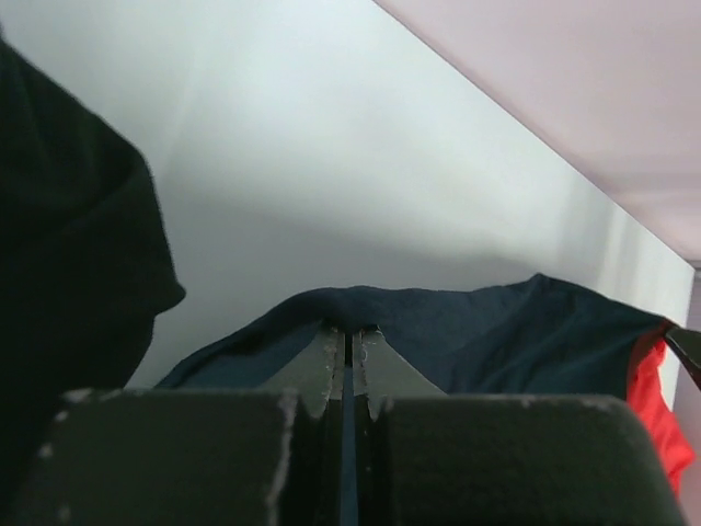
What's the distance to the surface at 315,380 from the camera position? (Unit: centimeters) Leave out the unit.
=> 8.4
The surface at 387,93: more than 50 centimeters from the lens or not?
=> No
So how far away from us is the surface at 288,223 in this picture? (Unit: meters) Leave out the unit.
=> 0.259
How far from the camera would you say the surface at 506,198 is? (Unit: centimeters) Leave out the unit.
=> 38.6
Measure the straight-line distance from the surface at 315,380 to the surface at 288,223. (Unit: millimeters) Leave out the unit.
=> 184
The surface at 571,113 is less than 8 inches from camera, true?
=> No
